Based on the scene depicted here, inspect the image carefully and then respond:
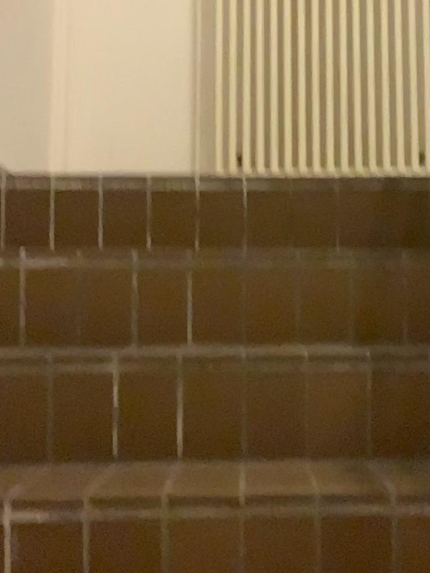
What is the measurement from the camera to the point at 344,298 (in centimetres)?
207

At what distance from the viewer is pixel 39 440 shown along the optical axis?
1761 millimetres

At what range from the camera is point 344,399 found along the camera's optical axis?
5.85ft

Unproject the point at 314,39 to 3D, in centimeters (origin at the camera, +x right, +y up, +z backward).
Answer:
(32, 81, -346)

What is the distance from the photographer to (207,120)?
3.53 m

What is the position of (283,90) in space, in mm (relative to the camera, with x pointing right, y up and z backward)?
(223, 642, -3479)

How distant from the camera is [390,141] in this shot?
3.41m

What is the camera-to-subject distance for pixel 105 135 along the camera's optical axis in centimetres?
357

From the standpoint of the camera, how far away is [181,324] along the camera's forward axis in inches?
81.2

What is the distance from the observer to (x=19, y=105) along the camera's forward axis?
311cm

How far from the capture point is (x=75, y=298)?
209 cm
